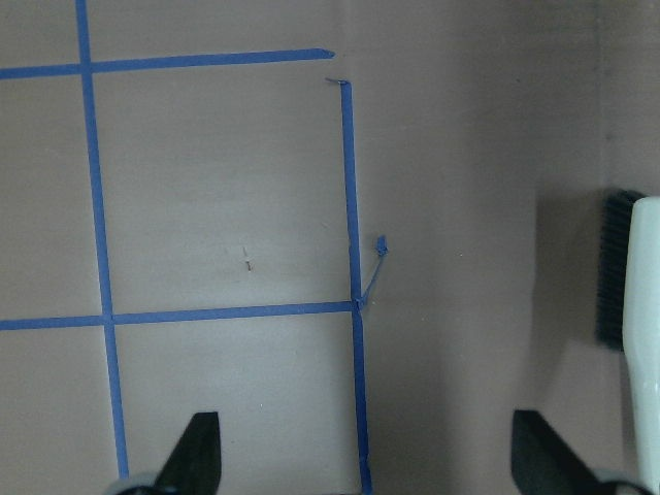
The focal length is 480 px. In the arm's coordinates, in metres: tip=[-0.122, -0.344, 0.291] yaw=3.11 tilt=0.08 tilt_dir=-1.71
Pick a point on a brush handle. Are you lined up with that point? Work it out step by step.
Brush handle: at (642, 270)
Where the gripper would land: (345, 298)
Error right in the image: about 0.249 m
Error up in the image: about 0.027 m
Image right, in the arm's axes = (cos(yaw), sin(yaw)) = (cos(3.11), sin(3.11)) = (-1.000, 0.032)
Image up, in the arm's axes = (-sin(yaw), cos(yaw)) = (-0.032, -1.000)
Move = error right * image right + error up * image up = 0.249 * (-1.000, 0.032) + 0.027 * (-0.032, -1.000) = (-0.250, -0.019) m
New position = tip + move = (-0.122, -0.344) + (-0.250, -0.019) = (-0.372, -0.363) m
Distance to move = sqrt((-0.250)^2 + (-0.019)^2) = 0.251 m
Lined up (within 0.02 m)? 0.251 >= 0.02, so no
